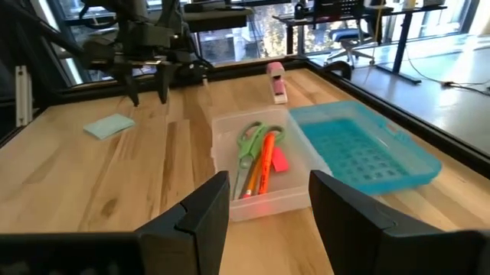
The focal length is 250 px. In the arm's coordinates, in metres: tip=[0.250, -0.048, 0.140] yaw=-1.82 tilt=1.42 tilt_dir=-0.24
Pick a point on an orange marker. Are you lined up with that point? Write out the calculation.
Orange marker: pixel (268, 147)
Spot straight below the gripper: below the image
Offset right in the image ≈ 0.009 m
Offset up in the image ≈ 0.223 m
Image right, in the arm's axes = (cos(yaw), sin(yaw)) = (cos(-1.82), sin(-1.82)) = (-0.247, -0.969)
Image up, in the arm's axes = (-sin(yaw), cos(yaw)) = (0.969, -0.247)
Move = offset right × image right + offset up × image up = 0.009 × (-0.247, -0.969) + 0.223 × (0.969, -0.247) = (0.214, -0.064) m
New position = tip + move = (0.250, -0.048) + (0.214, -0.064) = (0.464, -0.112) m
Length of the move = √(0.214² + (-0.064)²) = 0.223 m
Lined up (within 0.02 m)? 0.223 ≥ 0.02, so no
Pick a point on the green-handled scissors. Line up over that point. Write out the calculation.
Green-handled scissors: pixel (249, 141)
Spot straight below the gripper: below the image
Offset right in the image ≈ -0.019 m
Offset up in the image ≈ 0.251 m
Image right, in the arm's axes = (cos(yaw), sin(yaw)) = (cos(-1.82), sin(-1.82)) = (-0.247, -0.969)
Image up, in the arm's axes = (-sin(yaw), cos(yaw)) = (0.969, -0.247)
Move = offset right × image right + offset up × image up = -0.019 × (-0.247, -0.969) + 0.251 × (0.969, -0.247) = (0.248, -0.044) m
New position = tip + move = (0.250, -0.048) + (0.248, -0.044) = (0.498, -0.092) m
Length of the move = √(0.248² + (-0.044)²) = 0.252 m
Lined up already (within 0.02 m)? 0.252 ≥ 0.02, so no
